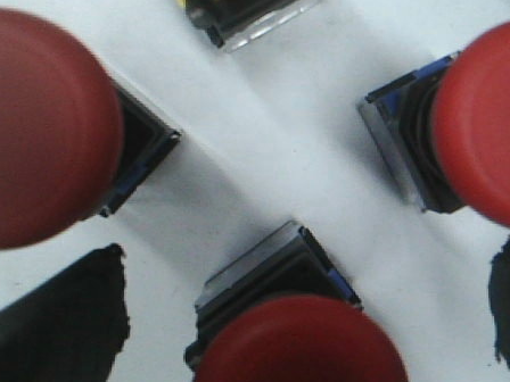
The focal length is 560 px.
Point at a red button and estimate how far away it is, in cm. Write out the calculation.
Pixel: (34, 114)
Opposite edges: (34, 17), (34, 241)
Span in pixels = 241 − 17 = 224 px
Real span ≈ 3.5 cm
Depth = focal length × real span / span in pixels = 560 × 3.5 / 224 = 8.8 cm
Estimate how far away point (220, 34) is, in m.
0.14
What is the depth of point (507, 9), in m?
0.17
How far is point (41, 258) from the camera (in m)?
0.16
